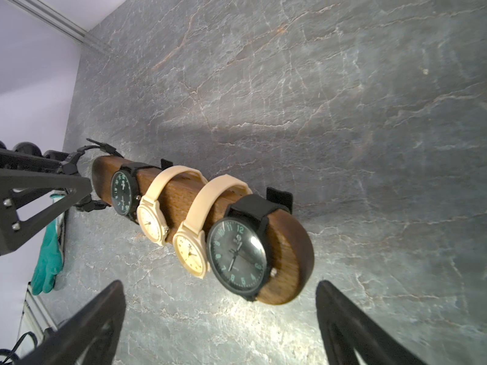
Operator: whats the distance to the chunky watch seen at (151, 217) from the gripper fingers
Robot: 8.4 centimeters.
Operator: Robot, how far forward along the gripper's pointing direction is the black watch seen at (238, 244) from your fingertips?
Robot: 2.1 centimeters forward.
